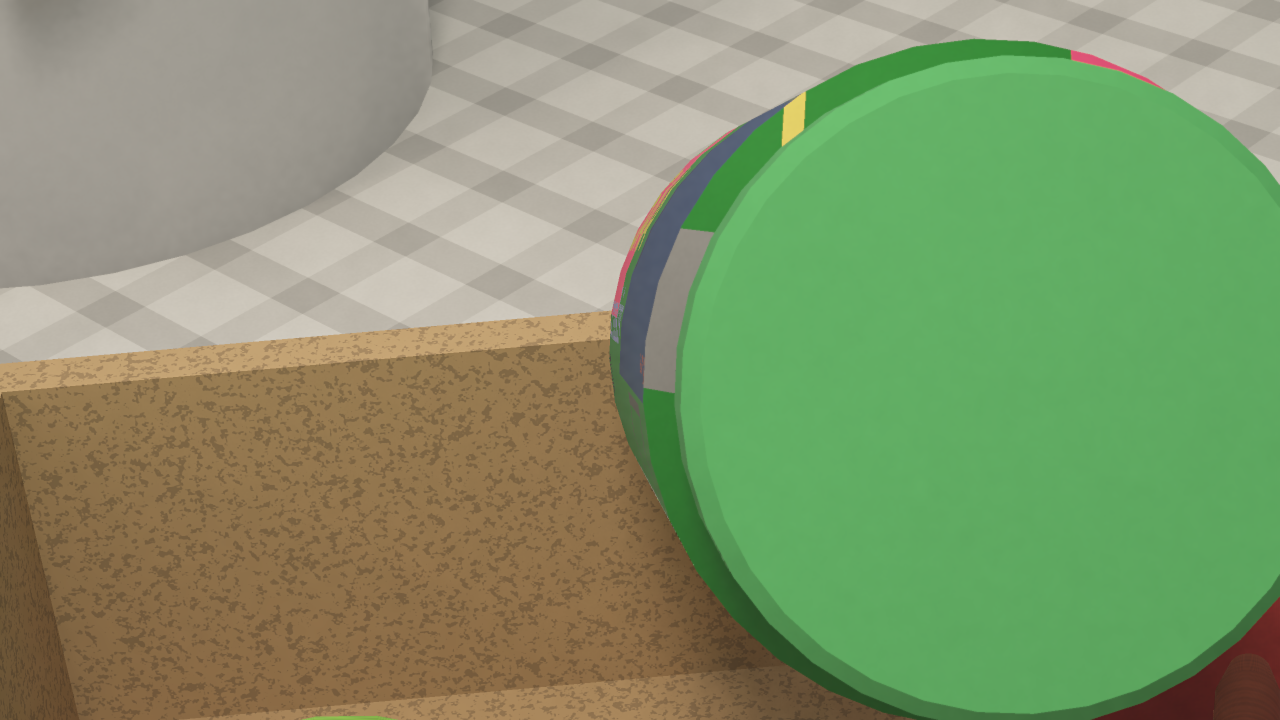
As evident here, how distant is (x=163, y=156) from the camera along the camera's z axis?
1.935 feet

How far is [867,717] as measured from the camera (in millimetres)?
451

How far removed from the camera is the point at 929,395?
0.914ft

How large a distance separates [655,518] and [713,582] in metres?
0.147

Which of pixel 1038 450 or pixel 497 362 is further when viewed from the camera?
pixel 497 362

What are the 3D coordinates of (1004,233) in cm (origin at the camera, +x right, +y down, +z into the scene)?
(3.9, -1.4, 27.8)

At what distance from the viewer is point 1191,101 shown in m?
0.637

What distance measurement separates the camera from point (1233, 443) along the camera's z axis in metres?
0.280

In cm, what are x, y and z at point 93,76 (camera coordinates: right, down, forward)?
(-12.0, -6.2, 57.3)

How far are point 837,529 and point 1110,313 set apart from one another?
0.123 feet

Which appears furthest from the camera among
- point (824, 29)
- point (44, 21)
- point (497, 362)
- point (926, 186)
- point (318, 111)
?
point (824, 29)

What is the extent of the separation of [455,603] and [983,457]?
18.9 cm

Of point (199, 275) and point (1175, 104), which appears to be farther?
point (199, 275)

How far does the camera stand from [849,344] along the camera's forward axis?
278 mm

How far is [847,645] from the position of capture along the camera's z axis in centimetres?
27.9

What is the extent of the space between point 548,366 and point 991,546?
0.515 feet

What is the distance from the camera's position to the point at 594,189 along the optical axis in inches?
24.38
